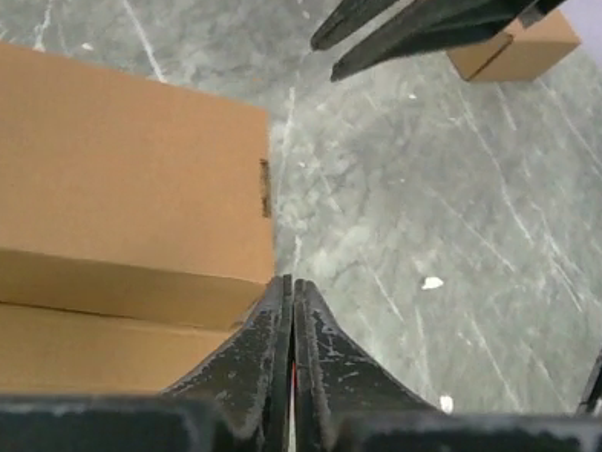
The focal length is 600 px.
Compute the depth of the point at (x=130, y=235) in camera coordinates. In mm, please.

Around 227 mm

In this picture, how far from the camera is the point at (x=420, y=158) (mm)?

Around 403 mm

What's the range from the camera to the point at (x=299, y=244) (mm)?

Around 326 mm

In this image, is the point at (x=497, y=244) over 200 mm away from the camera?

Yes

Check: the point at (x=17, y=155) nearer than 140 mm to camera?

No

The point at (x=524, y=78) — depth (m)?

Around 0.508 m

